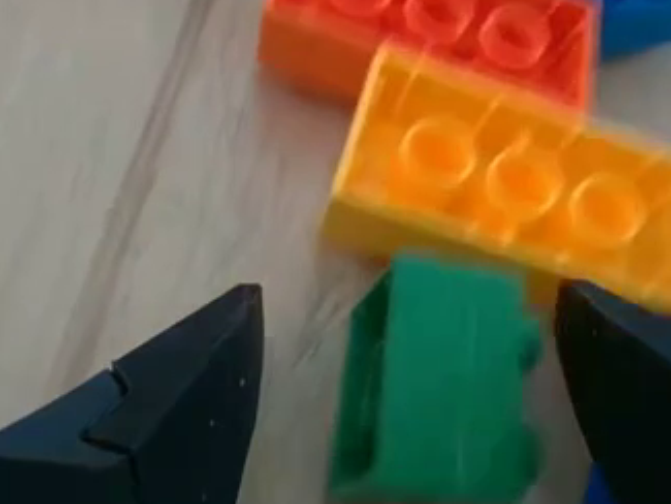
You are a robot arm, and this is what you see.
Query: aim check on the orange brick located at (428, 9), tolerance 2 cm
Return a boolean.
Result: false
Query: Determine whether the yellow brick located at (515, 195) is within 1 cm of the end-effector fingertips. Return a boolean.
Result: false
Query: Tell me how much farther the gripper must advance to line up with the orange brick located at (428, 9). Roughly is fine.
Result: 4 cm
Query: How far from the tips of my gripper is the green brick located at (434, 381)? Roughly is fine.
Result: 2 cm
